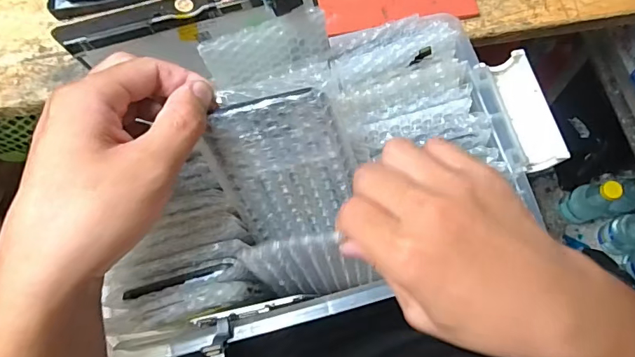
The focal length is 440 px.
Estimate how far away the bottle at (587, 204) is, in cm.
84.9
